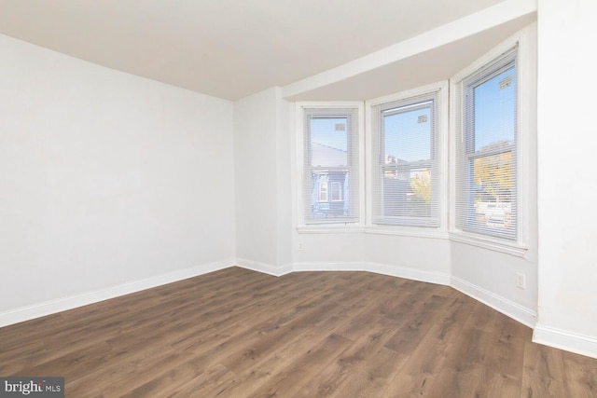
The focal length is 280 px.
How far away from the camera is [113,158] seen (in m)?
3.21

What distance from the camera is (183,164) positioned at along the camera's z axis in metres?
3.86

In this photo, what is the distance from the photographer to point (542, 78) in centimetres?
206

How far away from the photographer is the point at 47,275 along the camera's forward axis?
2748 mm

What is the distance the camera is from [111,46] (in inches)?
108

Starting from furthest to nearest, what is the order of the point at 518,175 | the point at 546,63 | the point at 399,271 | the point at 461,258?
1. the point at 399,271
2. the point at 461,258
3. the point at 518,175
4. the point at 546,63

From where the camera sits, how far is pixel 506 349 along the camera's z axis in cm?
200

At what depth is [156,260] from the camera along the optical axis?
3.57 m

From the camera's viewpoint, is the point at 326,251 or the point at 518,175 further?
the point at 326,251

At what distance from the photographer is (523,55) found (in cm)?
234

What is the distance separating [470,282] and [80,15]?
14.6 feet

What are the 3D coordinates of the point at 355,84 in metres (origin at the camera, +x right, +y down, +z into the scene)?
(0.71, -1.42, 3.45)

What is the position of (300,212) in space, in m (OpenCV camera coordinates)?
(0.03, 0.21, 4.18)

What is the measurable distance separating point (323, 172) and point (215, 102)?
6.43ft

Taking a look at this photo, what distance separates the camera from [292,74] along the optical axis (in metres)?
3.53

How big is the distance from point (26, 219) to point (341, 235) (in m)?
3.55

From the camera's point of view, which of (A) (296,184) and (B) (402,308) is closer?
(B) (402,308)

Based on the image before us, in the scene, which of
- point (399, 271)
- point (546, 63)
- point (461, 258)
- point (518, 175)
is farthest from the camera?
point (399, 271)

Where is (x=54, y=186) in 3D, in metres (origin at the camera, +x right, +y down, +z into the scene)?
(-2.44, -0.12, 2.80)

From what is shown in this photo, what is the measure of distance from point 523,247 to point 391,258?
165 centimetres

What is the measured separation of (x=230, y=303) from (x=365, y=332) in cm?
143

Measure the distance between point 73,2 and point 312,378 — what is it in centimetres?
322
